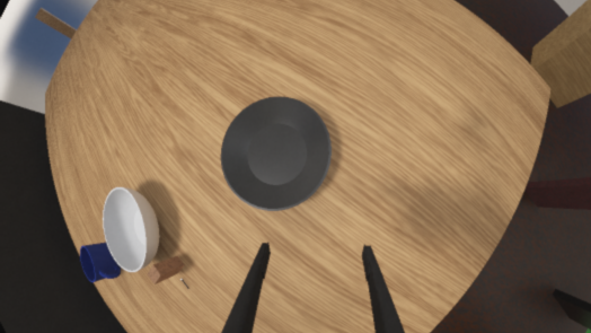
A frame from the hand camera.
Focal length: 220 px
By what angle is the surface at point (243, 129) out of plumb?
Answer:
Around 56 degrees.
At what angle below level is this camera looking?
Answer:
Around 77 degrees.
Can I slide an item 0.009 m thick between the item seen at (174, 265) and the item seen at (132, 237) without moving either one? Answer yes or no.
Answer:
Yes.
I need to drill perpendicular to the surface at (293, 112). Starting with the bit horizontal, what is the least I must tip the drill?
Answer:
Around 55 degrees.
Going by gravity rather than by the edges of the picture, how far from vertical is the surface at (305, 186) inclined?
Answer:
Around 55 degrees.
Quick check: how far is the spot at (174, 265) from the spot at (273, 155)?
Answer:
Around 0.245 m.
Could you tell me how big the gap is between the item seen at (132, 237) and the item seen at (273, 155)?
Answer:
Around 0.149 m.
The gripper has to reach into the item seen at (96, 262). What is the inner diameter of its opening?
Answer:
Around 0.075 m.
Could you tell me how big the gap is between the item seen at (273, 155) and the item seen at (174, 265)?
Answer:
Around 0.172 m.
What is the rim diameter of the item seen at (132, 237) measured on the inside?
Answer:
Around 0.140 m.
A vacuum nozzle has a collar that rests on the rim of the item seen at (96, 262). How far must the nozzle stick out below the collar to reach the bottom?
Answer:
Around 0.069 m.
